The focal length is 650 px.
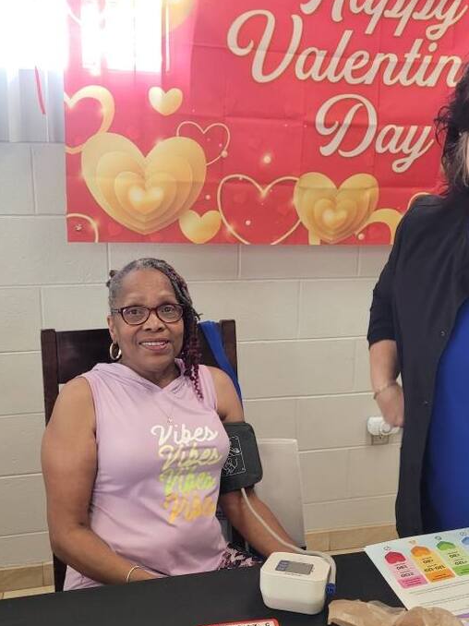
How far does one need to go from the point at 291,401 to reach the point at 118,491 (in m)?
1.07

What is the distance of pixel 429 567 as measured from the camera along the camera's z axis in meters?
1.09

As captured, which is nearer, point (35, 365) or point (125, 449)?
point (125, 449)

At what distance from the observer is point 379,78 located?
2131 millimetres

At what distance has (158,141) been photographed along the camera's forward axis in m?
2.00

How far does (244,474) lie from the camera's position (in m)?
1.46

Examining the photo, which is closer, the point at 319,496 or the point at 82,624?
the point at 82,624

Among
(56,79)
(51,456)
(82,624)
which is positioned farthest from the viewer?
(56,79)

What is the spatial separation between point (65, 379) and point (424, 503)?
0.89 meters

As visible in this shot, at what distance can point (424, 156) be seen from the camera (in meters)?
2.22

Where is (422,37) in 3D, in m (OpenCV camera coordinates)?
(0.61, -0.90, 2.13)

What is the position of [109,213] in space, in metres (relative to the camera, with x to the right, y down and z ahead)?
(-0.38, -0.30, 2.00)

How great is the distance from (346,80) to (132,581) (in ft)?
5.37

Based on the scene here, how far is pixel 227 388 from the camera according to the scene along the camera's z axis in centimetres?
161

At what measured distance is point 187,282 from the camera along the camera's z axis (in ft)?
7.20

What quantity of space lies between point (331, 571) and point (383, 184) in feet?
4.92

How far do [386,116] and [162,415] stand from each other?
1.31 metres

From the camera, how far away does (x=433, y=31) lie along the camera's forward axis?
7.00ft

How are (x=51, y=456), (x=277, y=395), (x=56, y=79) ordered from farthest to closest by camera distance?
(x=277, y=395) > (x=56, y=79) > (x=51, y=456)

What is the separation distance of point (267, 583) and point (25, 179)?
1498mm

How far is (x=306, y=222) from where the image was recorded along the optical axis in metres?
2.18

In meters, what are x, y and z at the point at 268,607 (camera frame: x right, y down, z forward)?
(0.05, 0.46, 1.00)

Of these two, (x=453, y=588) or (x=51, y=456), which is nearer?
(x=453, y=588)
